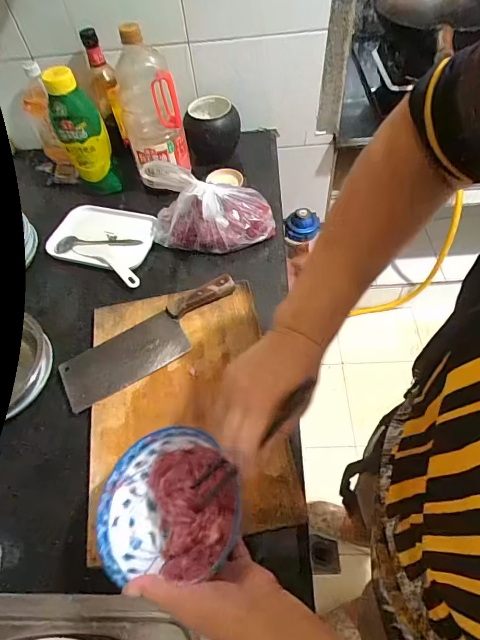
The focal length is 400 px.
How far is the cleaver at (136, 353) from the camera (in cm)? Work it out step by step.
Opposite edges: (64, 390), (235, 289)
Physical size ≈ 30.2 cm
Apparent size = √((235 − 64)² + (390 − 289)²) = 199 px
Distance from the camera = focal length × physical size ÷ apparent size = 400 × 30.2 ÷ 199 = 60.7 cm
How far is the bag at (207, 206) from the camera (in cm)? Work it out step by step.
Opposite edges: (143, 181), (275, 221)
Physical size ≈ 24.6 cm
Apparent size = √((275 − 143)² + (221 − 181)²) = 138 px
Distance from the camera = focal length × physical size ÷ apparent size = 400 × 24.6 ÷ 138 = 71.3 cm
